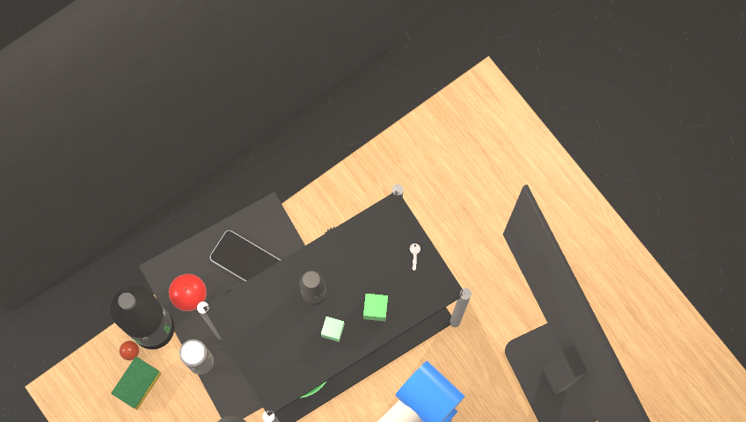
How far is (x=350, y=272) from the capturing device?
2.439 m

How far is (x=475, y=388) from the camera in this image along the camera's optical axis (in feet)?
8.856

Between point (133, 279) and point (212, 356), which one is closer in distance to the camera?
point (212, 356)

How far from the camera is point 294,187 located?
11.362 ft

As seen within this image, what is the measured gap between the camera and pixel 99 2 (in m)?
2.302

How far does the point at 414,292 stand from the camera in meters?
2.430

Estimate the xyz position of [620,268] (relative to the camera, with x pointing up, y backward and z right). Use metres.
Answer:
(-0.120, -2.762, 0.515)

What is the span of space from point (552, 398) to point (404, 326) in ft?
1.448

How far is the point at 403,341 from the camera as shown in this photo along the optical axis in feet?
8.889

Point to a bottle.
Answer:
(312, 287)

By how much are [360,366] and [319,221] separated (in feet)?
1.047

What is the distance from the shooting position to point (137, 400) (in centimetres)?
265.9

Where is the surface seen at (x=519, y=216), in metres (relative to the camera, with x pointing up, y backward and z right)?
(-0.010, -2.413, 0.266)

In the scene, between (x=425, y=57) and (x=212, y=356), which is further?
(x=425, y=57)

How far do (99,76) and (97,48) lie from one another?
0.113m

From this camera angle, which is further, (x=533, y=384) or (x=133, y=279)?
(x=133, y=279)

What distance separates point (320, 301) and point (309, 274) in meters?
0.117

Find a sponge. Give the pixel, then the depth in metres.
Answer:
(136,382), 2.667 metres

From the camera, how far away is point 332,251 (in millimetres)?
2448
